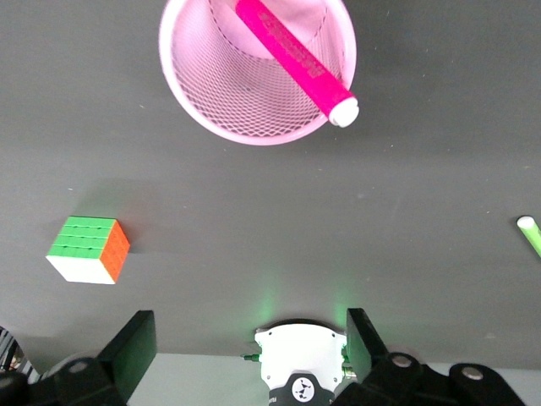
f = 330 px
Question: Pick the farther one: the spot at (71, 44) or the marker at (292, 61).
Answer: The spot at (71, 44) is farther.

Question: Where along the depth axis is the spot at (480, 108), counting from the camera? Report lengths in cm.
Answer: It's about 26.8 cm away.

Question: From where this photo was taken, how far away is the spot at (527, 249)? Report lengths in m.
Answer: Around 0.413 m.

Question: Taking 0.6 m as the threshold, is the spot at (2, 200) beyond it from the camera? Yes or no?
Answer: No

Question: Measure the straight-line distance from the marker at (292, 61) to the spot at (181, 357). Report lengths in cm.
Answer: About 83.1 cm.

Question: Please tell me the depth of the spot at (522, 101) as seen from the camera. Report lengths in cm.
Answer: 26.1 cm.

